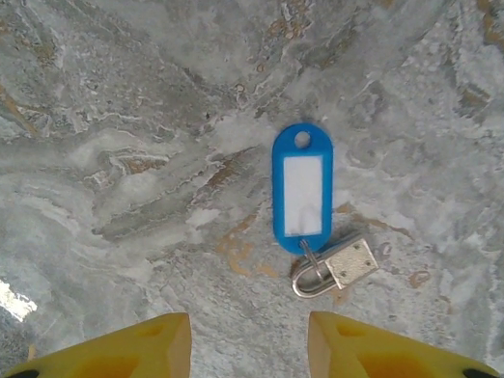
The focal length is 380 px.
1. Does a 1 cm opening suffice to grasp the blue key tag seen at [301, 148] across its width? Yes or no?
no
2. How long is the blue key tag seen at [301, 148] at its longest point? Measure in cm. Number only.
4.9
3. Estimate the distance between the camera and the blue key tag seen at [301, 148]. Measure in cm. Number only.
13.7
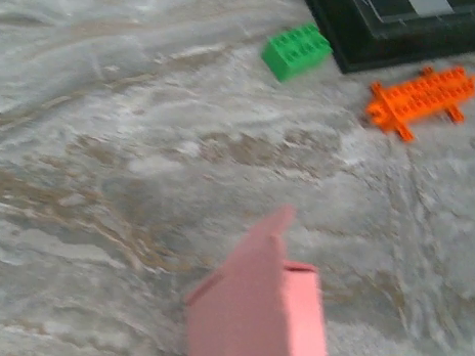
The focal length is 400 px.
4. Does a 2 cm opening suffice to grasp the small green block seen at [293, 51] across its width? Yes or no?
no
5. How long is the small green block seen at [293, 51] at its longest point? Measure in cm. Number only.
5.0
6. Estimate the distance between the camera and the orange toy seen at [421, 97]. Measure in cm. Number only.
33.8
